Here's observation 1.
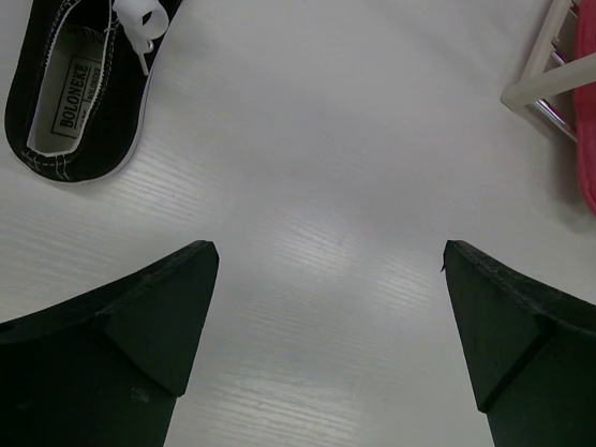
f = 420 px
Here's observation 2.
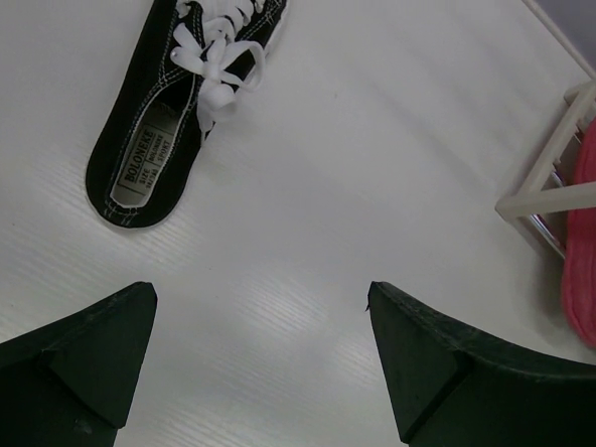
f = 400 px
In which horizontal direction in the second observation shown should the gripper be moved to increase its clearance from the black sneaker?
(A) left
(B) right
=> B
